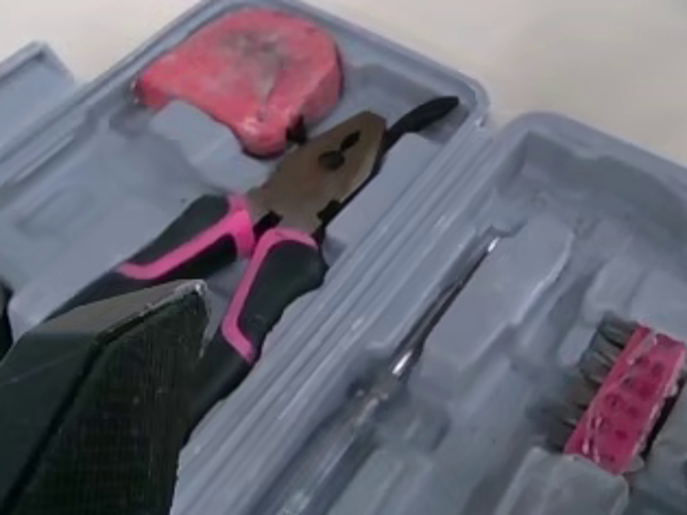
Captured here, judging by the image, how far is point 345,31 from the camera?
0.315 metres

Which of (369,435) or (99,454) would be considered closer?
(99,454)

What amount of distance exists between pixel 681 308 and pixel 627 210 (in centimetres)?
4.5

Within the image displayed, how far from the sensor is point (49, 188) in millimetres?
287

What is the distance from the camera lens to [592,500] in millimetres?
206

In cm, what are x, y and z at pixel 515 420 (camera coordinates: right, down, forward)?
(4.6, 4.3, 22.9)

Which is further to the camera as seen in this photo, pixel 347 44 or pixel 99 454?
pixel 347 44

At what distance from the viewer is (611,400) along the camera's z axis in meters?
0.223

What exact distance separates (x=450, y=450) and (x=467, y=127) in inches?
4.40

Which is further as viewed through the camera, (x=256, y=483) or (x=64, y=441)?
(x=256, y=483)

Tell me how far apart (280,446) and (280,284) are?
1.98 inches

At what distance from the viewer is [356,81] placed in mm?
309

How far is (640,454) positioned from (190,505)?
11.3 cm

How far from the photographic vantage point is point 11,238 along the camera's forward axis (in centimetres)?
27.5

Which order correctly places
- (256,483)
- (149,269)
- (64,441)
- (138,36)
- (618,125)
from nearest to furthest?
1. (64,441)
2. (256,483)
3. (149,269)
4. (618,125)
5. (138,36)

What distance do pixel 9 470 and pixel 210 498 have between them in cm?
15.3

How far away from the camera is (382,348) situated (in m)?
0.238

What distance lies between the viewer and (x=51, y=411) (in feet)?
0.224

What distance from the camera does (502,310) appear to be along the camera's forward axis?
0.799ft

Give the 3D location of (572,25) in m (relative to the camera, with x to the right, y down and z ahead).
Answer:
(0.094, -0.096, 0.347)

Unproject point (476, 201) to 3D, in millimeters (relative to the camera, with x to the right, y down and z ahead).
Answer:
(41, -17, 266)

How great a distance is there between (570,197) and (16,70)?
7.24 inches

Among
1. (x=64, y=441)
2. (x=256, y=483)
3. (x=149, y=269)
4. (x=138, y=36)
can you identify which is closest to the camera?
(x=64, y=441)
